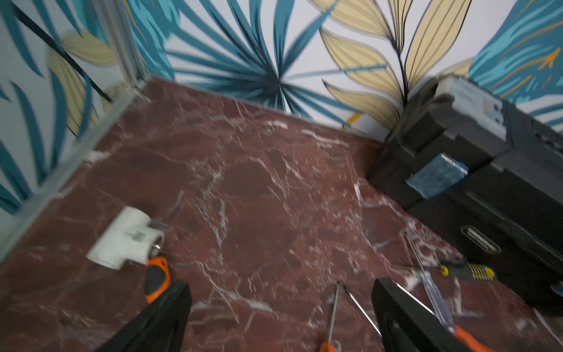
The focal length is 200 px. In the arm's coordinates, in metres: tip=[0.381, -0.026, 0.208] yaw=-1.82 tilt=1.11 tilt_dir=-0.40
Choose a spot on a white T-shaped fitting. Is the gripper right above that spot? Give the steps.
White T-shaped fitting: at (126, 240)
Where the gripper would land: (236, 310)
Error right in the image ≈ -0.136 m
Error up in the image ≈ 0.061 m
Image right, in the arm's axes = (cos(yaw), sin(yaw)) = (cos(-1.82), sin(-1.82)) = (-0.247, -0.969)
Image up, in the arm's axes = (-sin(yaw), cos(yaw)) = (0.969, -0.247)
Move = error right × image right + error up × image up = -0.136 × (-0.247, -0.969) + 0.061 × (0.969, -0.247) = (0.093, 0.117) m
Target = tip + move = (0.381, -0.026) + (0.093, 0.117) = (0.474, 0.091) m
Distance to move = √(0.093² + 0.117²) = 0.149 m
Lined up (within 0.02 m)? 0.149 ≥ 0.02, so no
